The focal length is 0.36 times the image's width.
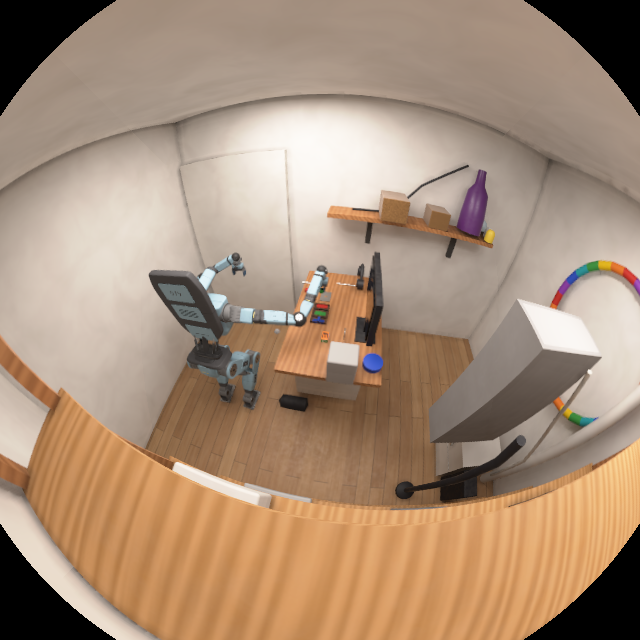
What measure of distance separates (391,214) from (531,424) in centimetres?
226.1

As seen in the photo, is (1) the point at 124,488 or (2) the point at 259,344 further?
(2) the point at 259,344

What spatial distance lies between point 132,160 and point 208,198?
957mm

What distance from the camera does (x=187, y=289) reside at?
112.7cm

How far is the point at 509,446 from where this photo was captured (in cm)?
57.6

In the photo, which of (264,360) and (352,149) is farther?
(264,360)

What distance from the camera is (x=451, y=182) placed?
1.557 meters

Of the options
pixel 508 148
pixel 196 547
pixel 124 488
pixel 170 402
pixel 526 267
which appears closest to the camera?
pixel 196 547

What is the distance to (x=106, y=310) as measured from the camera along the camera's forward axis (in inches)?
51.56

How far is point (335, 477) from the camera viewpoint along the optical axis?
1.733m

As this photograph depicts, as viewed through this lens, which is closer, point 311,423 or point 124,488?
point 124,488

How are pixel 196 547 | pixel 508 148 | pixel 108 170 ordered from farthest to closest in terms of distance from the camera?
pixel 508 148 → pixel 108 170 → pixel 196 547

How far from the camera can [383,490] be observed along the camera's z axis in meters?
1.622

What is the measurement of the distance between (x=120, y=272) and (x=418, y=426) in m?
3.206

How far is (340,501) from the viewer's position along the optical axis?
1.569 meters

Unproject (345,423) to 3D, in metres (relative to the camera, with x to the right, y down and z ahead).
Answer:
(0.255, 1.035, 2.117)

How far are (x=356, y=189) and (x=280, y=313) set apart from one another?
1333mm

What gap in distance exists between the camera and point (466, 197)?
1.502 meters

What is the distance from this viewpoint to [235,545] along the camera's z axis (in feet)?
0.543

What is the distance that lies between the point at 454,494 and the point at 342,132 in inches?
126.20

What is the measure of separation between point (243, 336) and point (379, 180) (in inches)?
95.08

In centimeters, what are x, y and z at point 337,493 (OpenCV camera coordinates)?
(15.6, 154.6, 162.4)

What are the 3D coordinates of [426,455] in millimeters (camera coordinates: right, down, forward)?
(1061, 1350, 1827)
